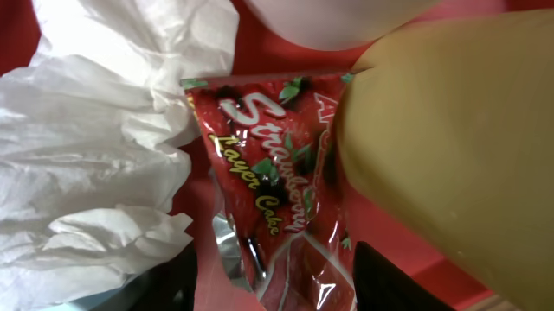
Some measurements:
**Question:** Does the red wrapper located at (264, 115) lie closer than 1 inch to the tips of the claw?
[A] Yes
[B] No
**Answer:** [B]

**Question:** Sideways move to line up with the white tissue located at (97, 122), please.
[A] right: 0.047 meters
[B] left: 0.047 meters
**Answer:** [B]

